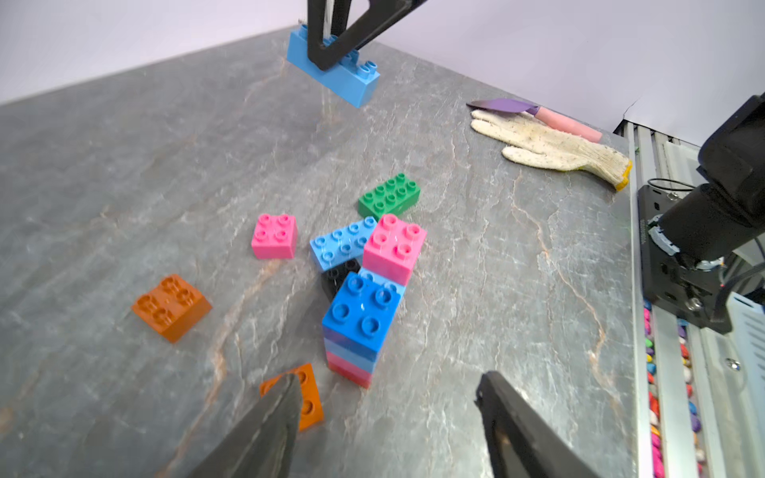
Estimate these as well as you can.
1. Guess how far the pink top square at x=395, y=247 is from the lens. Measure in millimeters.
166 mm
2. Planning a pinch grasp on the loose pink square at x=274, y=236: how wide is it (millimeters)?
36 mm
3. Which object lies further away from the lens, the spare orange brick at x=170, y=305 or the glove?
The glove
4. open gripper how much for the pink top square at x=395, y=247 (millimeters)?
31 mm
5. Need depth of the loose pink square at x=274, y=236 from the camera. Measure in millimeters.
231 mm
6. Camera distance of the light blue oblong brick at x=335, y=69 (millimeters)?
180 mm
